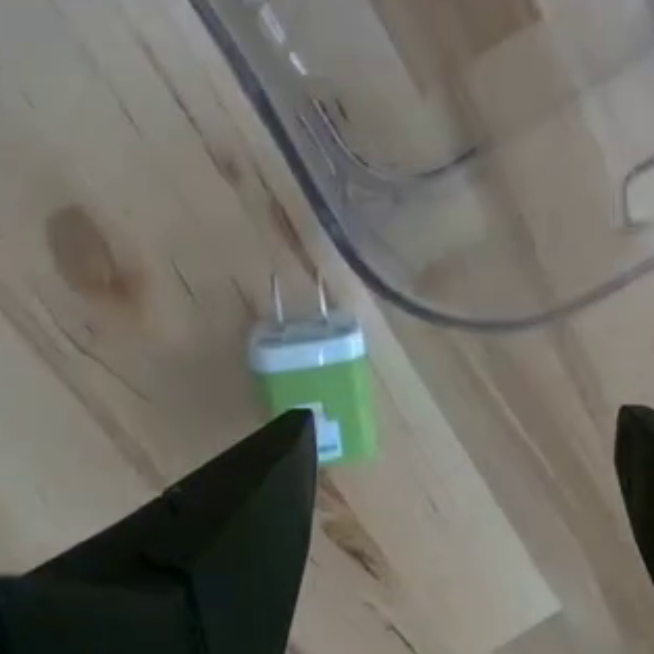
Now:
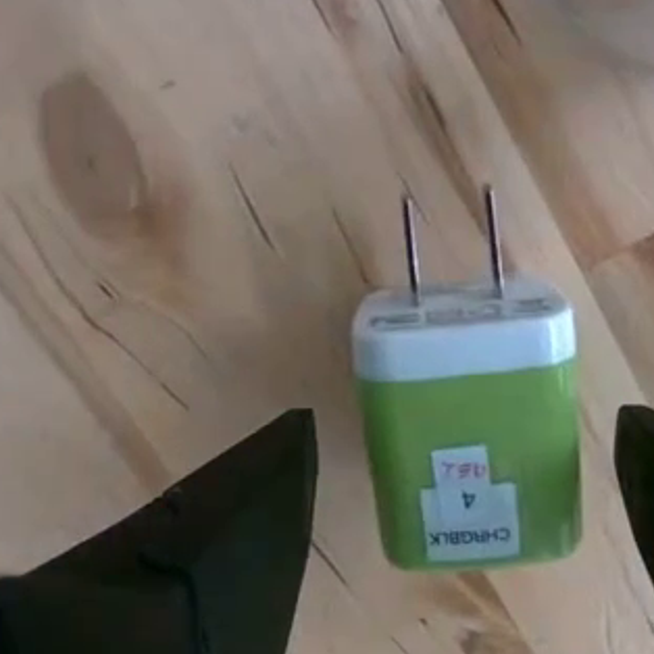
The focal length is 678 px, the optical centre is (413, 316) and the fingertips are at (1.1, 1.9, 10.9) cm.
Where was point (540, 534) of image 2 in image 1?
[352, 446]
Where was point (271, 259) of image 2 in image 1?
[196, 308]
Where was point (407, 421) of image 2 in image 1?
[279, 393]
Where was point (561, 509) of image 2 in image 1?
[364, 433]
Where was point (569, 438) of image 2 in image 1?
[365, 396]
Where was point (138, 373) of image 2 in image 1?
[115, 381]
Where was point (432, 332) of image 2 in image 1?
[290, 346]
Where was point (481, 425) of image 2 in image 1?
[319, 392]
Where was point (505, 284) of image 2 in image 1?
[328, 317]
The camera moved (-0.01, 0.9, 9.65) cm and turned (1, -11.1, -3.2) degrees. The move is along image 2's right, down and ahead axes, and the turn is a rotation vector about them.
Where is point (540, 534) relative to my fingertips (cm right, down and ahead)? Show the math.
Same point in image 1: (352, 446)
Lens distortion: small
Without the rotation = (352, 446) rotated by (-1, 11.1, 3.2) degrees = (476, 458)
Parallax in y = 458 - 534 = -76 px
Pixels from centre = 458 - 316 = 142 px
Depth = (focal length * move down - pixels from centre * move ahead) / parallax = (678 * 0.9 - 142 * 9.65) / (-76) = (610.2 - 1370.3) / (-76) = -760.1 / (-76) = 10.0 cm
Right of the camera = (x - centre x) * depth / focal length = (540 - 413) * 10.0 / 678 = 1.9 cm
Down from the camera = (y - centre y) * depth / focal length = (534 - 316) * 10.0 / 678 = 3.2 cm
Offset = (right, down, depth) - fingertips = (1.9, 3.2, 10.0) - (1.1, 1.9, 10.9) = (0.8, 1.3, -0.9) cm
If I closed now, would that point be between the fingertips? yes
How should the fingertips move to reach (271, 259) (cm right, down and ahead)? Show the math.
Same point in image 1: (196, 308)
Lens distortion: small
Without the rotation = (196, 308) rotated by (-1, 11.1, 3.2) degrees = (334, 312)
Parallax in x = 334 - 271 = 63 px
Pixels from centre = 334 - 413 = -79 px
Depth = (focal length * move right - pixels from centre * move ahead) / parallax = (678 * (-0.01) - (-79) * 9.65) / 63 = (-6.78 - (-762.35)) / 63 = 755.57 / 63 = 12.0 cm
Right of the camera = (x - centre x) * depth / focal length = (271 - 413) * 12.0 / 678 = -2.5 cm
Down from the camera = (y - centre y) * depth / focal length = (259 - 316) * 12.0 / 678 = -1.0 cm
Offset = (right, down, depth) - fingertips = (-2.5, -1.0, 12.0) - (1.1, 1.9, 10.9) = (-3.6, -2.9, 1.1) cm
If I closed now, would that point be between the fingertips? no
